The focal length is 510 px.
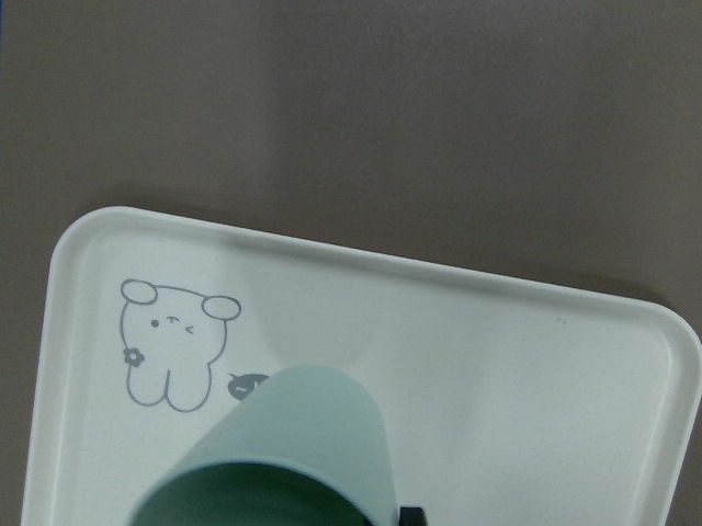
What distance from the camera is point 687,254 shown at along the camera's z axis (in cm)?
23.9

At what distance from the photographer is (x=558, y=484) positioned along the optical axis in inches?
9.87

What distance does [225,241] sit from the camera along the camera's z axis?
0.795 feet

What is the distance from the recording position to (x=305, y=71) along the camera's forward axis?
9.35 inches

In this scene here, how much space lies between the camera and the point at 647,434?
24.6 centimetres

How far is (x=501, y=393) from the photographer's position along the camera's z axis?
0.809 ft

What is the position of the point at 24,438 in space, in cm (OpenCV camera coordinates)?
(-17.2, 9.4, 26.5)

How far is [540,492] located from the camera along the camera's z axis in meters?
0.252

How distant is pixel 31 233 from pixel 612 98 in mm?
288

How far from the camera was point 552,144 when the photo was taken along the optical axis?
23.6 cm

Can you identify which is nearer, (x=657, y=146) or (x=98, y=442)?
(x=657, y=146)

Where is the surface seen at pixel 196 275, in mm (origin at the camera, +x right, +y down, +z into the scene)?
(-75, 7, 247)

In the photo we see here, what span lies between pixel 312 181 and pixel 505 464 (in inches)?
6.64

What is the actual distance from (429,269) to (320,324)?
0.059 m

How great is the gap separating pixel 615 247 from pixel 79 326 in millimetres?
264

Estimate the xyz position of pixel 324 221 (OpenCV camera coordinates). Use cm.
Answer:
(-1.3, -1.9, 24.5)

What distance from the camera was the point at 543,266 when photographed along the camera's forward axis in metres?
0.243

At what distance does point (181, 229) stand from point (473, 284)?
0.462ft

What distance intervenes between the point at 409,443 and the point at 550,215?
0.131 metres
